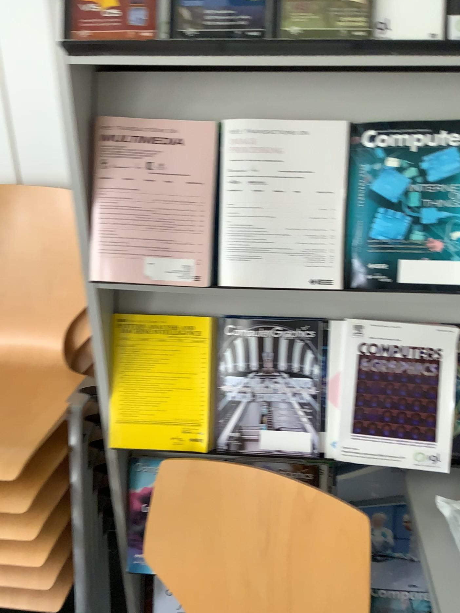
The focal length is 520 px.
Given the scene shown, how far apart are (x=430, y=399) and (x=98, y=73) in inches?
33.5

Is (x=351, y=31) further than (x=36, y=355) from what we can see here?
No

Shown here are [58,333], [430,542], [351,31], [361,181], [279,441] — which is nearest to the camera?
[351,31]

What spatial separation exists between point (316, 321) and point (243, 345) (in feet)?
0.50

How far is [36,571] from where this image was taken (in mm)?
1120

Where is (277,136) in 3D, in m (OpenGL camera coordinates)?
(0.08, 0.28, -0.86)

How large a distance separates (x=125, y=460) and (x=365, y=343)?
0.59 m

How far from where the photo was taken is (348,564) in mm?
911

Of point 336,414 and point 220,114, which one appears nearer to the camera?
point 220,114

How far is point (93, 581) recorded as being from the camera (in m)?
1.42

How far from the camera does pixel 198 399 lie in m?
1.05

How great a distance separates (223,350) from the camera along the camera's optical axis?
1045 mm

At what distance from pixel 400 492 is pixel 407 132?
0.78m

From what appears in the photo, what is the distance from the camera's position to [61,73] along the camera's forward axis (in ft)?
3.71

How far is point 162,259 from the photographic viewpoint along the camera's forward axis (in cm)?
88

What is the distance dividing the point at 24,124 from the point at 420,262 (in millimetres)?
965

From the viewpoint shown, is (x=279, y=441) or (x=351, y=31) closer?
(x=351, y=31)

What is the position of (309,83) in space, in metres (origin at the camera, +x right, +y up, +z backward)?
(0.14, 0.38, -0.89)

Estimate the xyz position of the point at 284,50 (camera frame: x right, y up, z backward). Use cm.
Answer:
(8, 35, -72)

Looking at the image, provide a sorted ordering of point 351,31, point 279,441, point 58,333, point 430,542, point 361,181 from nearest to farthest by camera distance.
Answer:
point 351,31 < point 361,181 < point 430,542 < point 279,441 < point 58,333

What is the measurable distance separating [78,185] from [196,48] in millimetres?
301

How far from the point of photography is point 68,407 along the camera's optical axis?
111 centimetres

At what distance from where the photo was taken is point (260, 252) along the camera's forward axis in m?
0.88
